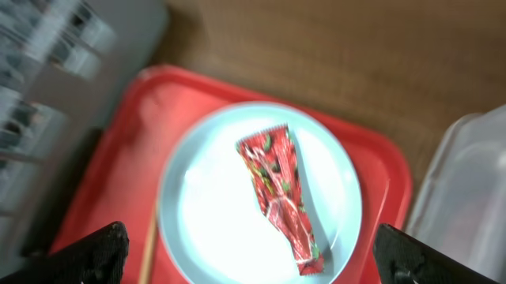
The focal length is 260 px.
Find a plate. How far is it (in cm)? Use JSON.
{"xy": [227, 248], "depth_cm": 24.7}
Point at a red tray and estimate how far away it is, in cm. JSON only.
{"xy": [172, 95], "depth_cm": 28.7}
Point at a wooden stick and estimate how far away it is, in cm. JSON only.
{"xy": [146, 264], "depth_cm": 25.4}
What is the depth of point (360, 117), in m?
0.263
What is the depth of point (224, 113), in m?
0.253
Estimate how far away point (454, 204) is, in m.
0.214
